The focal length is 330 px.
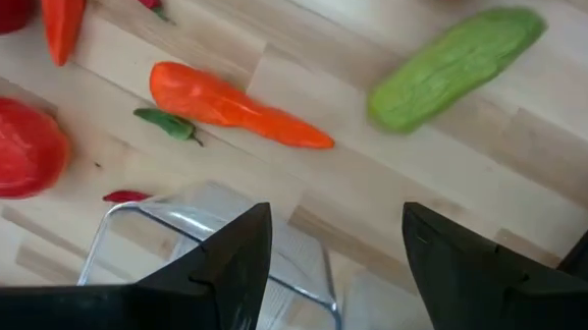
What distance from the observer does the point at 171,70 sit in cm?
24.1

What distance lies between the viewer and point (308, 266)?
296 millimetres

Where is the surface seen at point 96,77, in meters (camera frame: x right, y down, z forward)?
(-0.168, -0.074, 0.286)

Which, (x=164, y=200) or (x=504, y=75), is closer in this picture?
(x=504, y=75)

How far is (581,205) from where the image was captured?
246mm

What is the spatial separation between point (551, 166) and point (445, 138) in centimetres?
8.3

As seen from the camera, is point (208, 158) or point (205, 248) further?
point (208, 158)

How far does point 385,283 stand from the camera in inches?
11.35

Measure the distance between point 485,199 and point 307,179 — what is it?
0.143 m

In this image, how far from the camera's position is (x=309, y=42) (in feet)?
0.824

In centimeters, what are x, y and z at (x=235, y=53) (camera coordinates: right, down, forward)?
(-4.5, -8.8, 26.2)

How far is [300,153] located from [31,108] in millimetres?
222

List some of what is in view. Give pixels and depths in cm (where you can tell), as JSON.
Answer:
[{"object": "clear basket", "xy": [298, 254]}, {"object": "green chili", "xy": [165, 124], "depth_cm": 27.5}, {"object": "carrot", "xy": [235, 106], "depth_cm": 25.0}]

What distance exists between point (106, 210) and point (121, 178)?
3.7 cm

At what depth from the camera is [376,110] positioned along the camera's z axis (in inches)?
8.87

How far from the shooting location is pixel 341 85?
0.255 metres

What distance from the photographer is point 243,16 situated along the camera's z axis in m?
0.255
